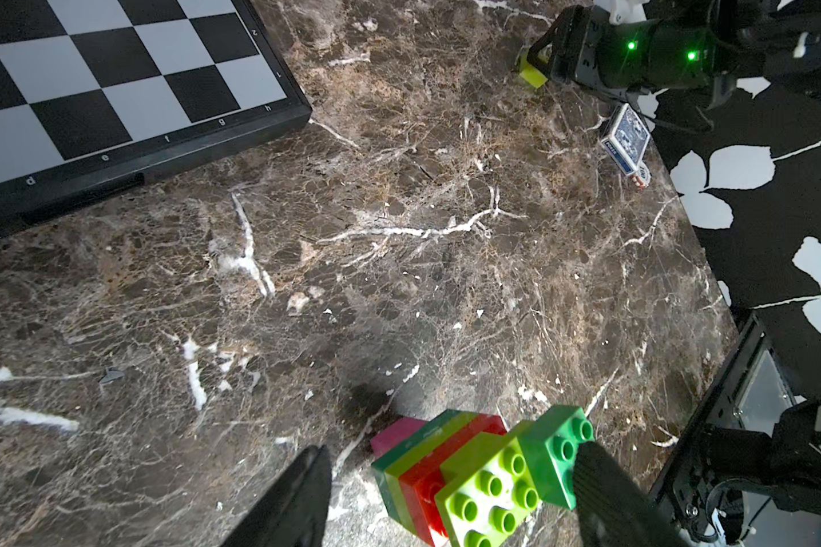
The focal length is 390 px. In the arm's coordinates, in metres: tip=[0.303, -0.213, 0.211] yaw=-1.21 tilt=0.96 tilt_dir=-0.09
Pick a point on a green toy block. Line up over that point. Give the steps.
Green toy block: pixel (477, 479)
Where the gripper would land: (285, 420)
Offset right in the image ≈ 0.063 m
Offset up in the image ≈ -0.020 m
Image right, in the arm's axes = (cos(yaw), sin(yaw)) = (cos(-1.21), sin(-1.21)) = (0.353, -0.936)
Image up, in the arm's axes = (-sin(yaw), cos(yaw)) = (0.936, 0.353)
Move = offset right · image right + offset up · image up = 0.063 · (0.353, -0.936) + (-0.020) · (0.936, 0.353) = (0.004, -0.066) m
Target = tip + move = (0.303, -0.213) + (0.004, -0.066) = (0.307, -0.279) m
Length of the move = √(0.004² + (-0.066)²) = 0.066 m
Lined up already (within 0.02 m)? 0.066 ≥ 0.02, so no
